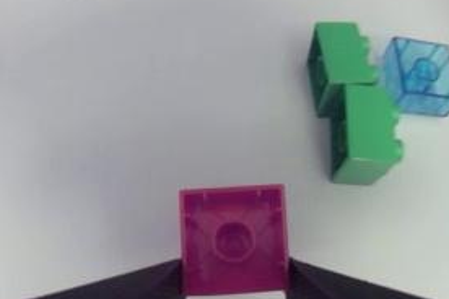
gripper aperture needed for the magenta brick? It's about 30 mm across.
